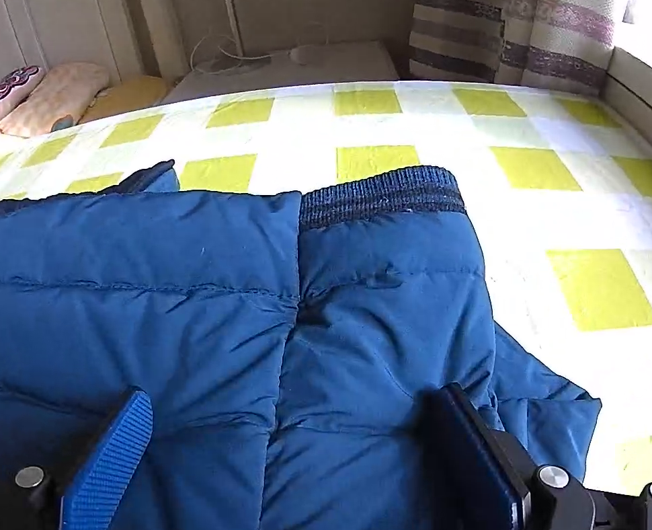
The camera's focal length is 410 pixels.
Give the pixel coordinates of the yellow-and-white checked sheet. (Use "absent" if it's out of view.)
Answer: (562, 218)
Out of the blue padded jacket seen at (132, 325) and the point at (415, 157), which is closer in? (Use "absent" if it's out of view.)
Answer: The blue padded jacket seen at (132, 325)
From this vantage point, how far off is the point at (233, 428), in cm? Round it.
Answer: 10 cm
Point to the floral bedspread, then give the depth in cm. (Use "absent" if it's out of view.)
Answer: absent
